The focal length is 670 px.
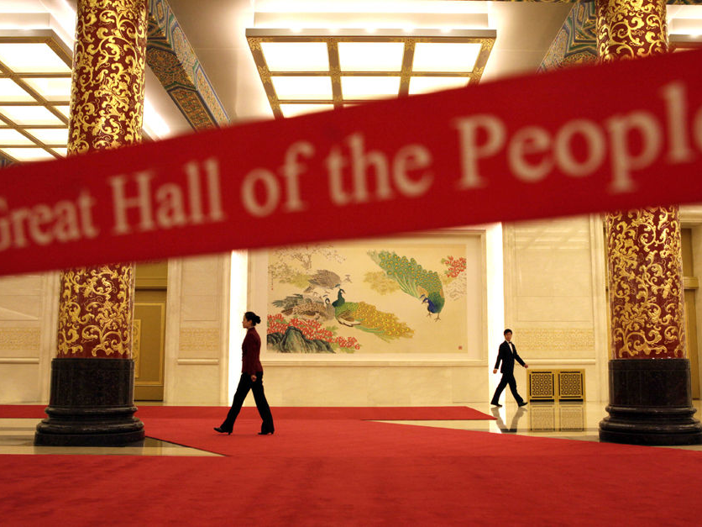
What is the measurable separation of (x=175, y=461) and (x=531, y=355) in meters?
8.40

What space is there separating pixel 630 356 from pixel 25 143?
10162 millimetres

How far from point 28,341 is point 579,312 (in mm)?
10066

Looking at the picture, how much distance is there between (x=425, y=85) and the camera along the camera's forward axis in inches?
363

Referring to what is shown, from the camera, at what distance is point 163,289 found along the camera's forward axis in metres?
12.9

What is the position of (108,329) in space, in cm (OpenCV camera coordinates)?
(-209, 57, 577)

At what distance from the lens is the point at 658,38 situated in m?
6.05

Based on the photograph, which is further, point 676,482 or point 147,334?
point 147,334

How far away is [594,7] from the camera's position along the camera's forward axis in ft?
22.7

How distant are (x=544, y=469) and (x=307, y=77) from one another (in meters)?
6.31

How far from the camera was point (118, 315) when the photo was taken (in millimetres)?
5855

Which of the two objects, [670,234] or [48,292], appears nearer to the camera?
[670,234]

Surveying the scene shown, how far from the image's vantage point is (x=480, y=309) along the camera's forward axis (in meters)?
12.3

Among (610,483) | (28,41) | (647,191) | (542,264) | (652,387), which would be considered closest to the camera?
(647,191)

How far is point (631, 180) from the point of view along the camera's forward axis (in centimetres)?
81

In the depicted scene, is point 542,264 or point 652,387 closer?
point 652,387

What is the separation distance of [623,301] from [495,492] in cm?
310

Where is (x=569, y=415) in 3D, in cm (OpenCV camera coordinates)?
(293, 203, 890)

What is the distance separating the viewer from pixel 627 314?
5918 mm

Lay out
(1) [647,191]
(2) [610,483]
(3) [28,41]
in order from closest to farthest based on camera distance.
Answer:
(1) [647,191], (2) [610,483], (3) [28,41]

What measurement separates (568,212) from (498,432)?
21.0ft

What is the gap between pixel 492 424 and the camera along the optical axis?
7.69 m

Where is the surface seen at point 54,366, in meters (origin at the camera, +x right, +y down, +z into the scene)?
(-2.54, 0.88, 5.74)
